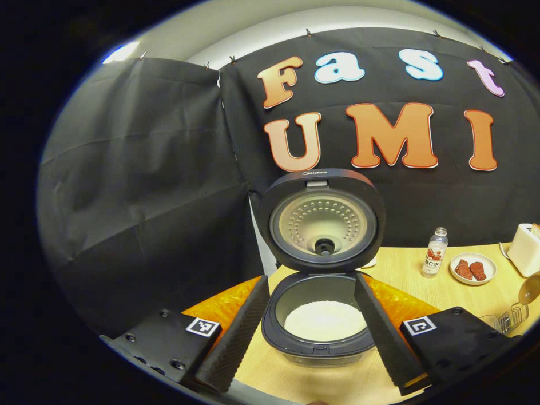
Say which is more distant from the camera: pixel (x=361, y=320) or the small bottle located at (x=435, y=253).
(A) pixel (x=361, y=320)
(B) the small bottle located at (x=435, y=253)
B
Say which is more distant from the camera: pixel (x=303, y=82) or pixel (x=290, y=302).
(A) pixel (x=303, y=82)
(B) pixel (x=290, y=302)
A
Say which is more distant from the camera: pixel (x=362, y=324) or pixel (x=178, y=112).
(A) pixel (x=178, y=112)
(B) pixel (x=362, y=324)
A
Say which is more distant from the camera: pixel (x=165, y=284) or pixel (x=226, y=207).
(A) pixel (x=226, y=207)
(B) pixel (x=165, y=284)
A
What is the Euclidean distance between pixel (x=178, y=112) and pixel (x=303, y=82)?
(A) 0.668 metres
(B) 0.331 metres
A
